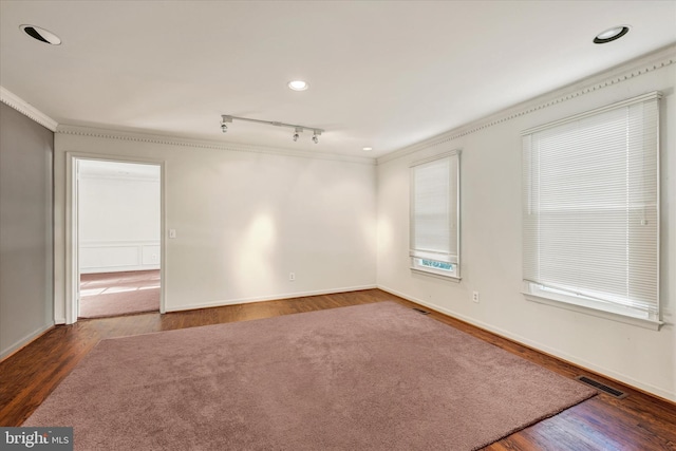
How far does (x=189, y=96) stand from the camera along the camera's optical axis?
2850mm

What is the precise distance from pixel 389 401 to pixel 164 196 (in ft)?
12.6

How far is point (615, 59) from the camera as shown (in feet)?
7.32

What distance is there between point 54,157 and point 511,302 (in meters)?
5.67

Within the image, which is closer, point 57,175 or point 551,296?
point 551,296

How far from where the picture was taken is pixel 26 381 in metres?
2.34

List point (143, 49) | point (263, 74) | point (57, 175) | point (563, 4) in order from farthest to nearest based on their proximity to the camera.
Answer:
1. point (57, 175)
2. point (263, 74)
3. point (143, 49)
4. point (563, 4)

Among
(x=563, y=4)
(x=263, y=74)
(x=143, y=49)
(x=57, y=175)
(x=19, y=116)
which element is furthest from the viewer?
(x=57, y=175)

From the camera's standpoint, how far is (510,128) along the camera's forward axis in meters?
3.21

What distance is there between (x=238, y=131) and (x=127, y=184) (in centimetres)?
561

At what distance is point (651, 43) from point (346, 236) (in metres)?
4.15

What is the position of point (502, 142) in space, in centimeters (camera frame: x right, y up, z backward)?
(184, 94, -331)

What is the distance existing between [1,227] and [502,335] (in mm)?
5134

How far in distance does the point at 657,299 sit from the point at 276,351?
10.1 feet

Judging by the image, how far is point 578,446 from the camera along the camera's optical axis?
5.46ft

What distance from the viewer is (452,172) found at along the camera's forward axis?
395cm

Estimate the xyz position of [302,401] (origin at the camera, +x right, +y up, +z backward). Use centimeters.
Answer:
(-25, -123, -206)

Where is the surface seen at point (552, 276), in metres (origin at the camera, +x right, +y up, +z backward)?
(2.04, -0.48, -2.80)

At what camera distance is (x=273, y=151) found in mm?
4793

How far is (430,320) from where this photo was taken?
378 centimetres

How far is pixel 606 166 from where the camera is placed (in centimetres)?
241

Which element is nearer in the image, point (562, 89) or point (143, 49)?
point (143, 49)

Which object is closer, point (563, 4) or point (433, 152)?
point (563, 4)
